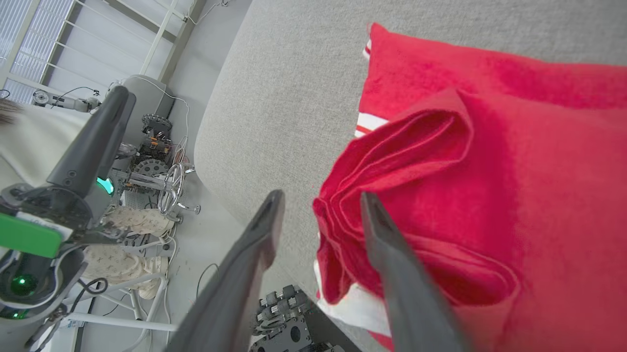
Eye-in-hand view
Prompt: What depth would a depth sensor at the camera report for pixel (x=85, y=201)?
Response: Roughly 16.8 cm.

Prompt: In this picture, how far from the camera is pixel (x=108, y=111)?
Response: That's 17.2 cm.

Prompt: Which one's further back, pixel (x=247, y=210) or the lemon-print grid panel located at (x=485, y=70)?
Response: There isn't a lemon-print grid panel in this view.

